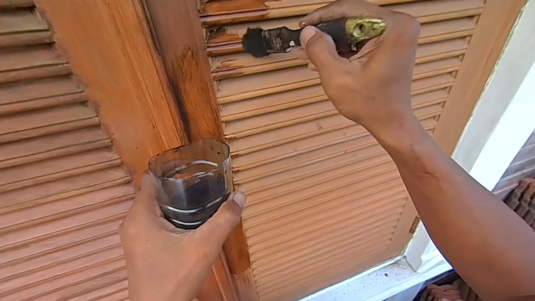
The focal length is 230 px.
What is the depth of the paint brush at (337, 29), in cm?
22.6
